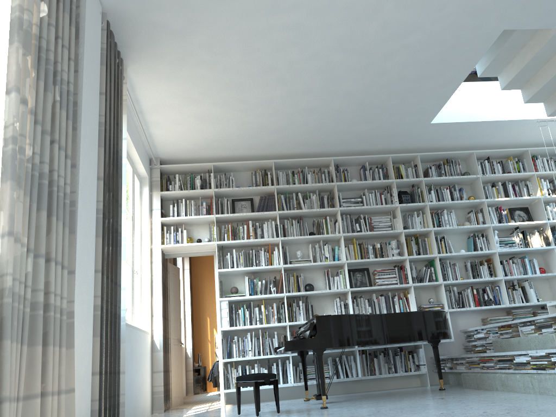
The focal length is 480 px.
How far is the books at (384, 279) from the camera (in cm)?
650.3
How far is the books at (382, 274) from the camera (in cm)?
653.0
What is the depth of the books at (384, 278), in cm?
651.0
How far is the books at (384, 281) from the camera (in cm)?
650.5
